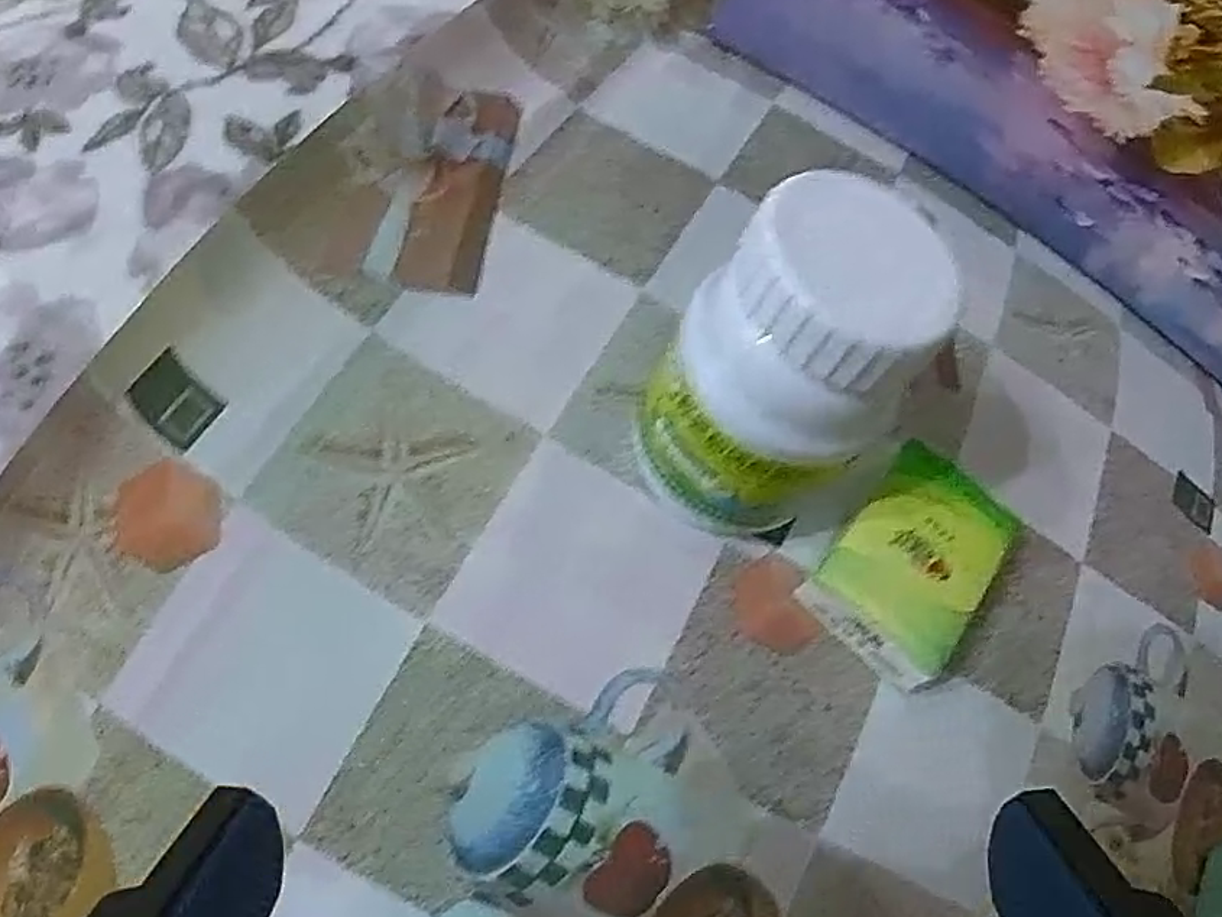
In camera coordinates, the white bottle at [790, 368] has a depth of 18.9 centimetres.
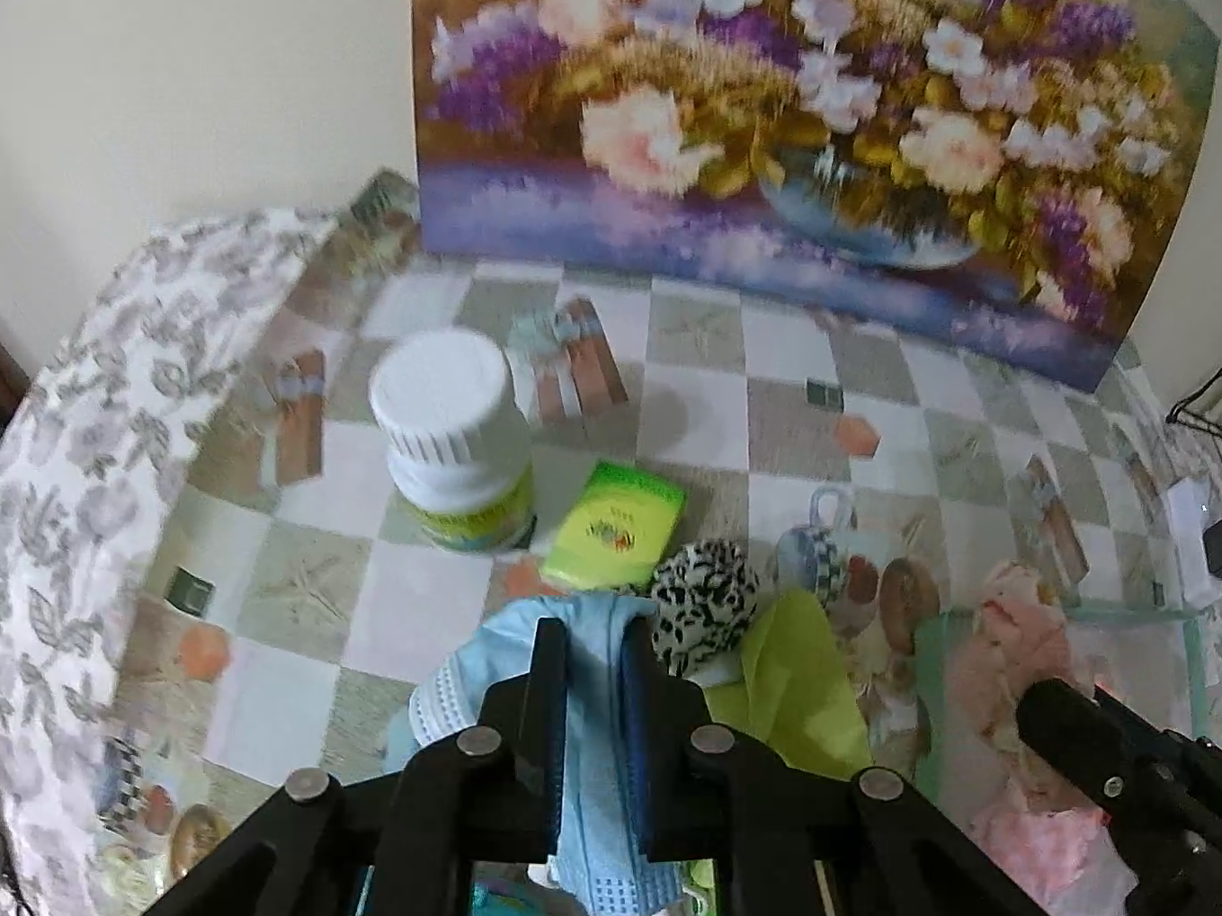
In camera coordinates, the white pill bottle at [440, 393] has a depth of 18.1 centimetres.
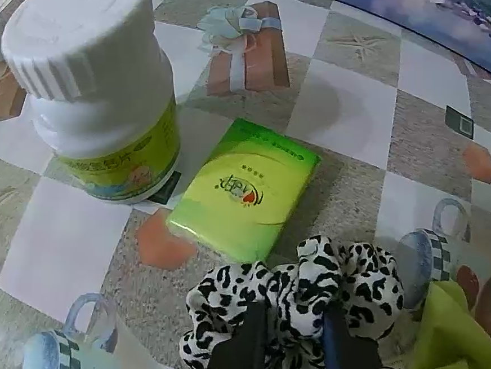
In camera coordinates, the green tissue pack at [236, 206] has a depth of 14.7 centimetres.
